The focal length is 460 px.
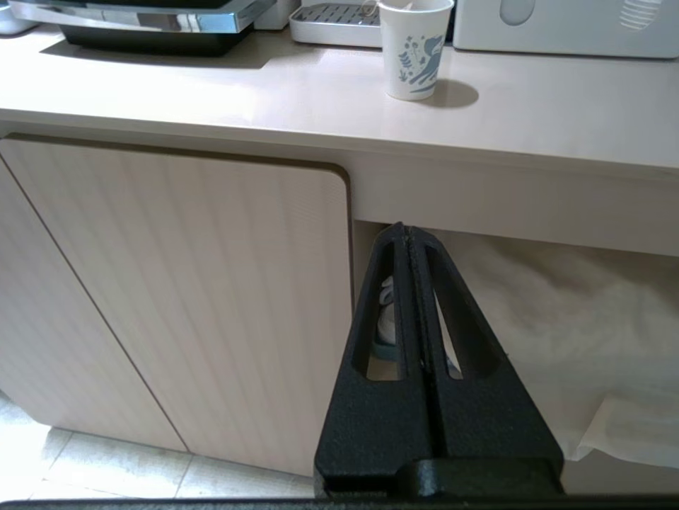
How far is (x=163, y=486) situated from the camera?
106.9 centimetres

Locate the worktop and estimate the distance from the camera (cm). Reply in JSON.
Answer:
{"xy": [550, 135], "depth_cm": 42.5}

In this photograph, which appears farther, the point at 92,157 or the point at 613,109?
the point at 92,157

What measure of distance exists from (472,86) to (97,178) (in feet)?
1.425

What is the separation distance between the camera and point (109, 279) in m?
0.668

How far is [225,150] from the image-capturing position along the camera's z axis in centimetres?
48.5

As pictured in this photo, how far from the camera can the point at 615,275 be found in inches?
25.76

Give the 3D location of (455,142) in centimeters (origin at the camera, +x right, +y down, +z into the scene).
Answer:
(10.8, -10.4, 42.1)

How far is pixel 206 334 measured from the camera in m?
0.713

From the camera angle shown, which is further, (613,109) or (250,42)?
(250,42)

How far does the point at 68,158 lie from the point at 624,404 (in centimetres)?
84.7

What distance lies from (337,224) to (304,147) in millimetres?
89

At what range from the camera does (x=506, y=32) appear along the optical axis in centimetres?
55.8

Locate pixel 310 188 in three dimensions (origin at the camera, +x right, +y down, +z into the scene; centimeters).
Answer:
(-2.8, -6.8, 47.7)

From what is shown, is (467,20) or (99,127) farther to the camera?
(467,20)

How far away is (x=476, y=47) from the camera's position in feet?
1.889

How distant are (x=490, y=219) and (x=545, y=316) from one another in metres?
0.308

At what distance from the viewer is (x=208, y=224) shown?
0.547 meters
